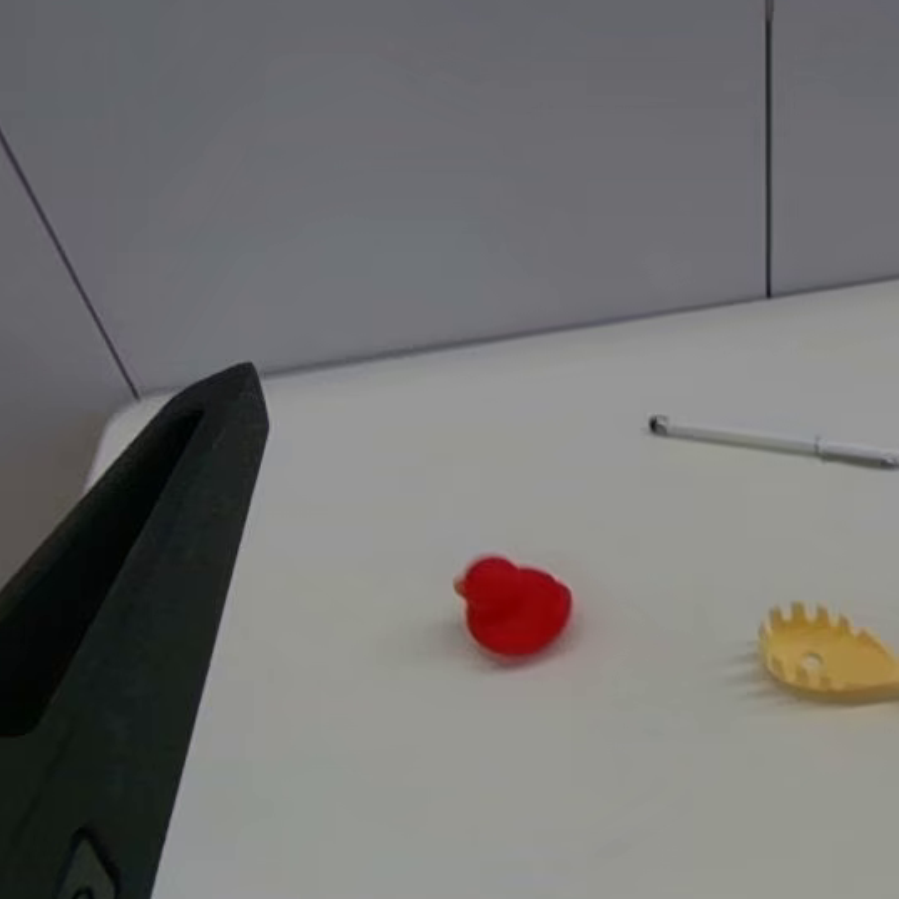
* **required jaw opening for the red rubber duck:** 5.1 centimetres
